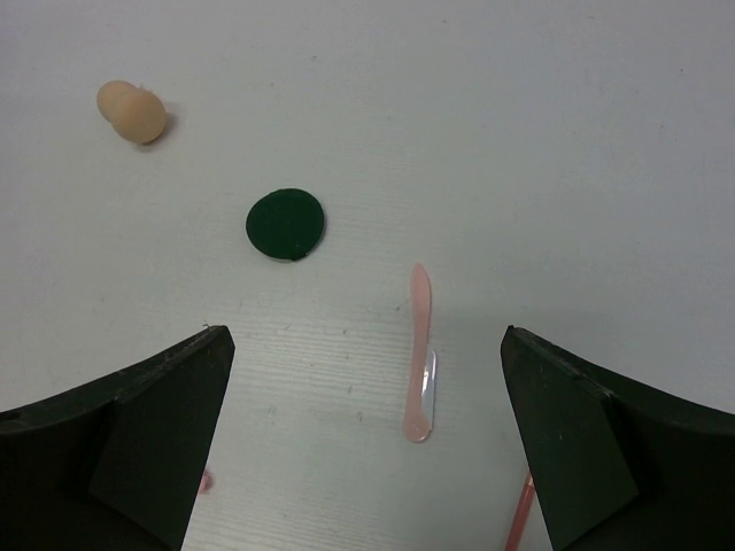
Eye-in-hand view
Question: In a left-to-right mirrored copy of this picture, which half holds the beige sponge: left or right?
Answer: Right

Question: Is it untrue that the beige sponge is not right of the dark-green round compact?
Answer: No

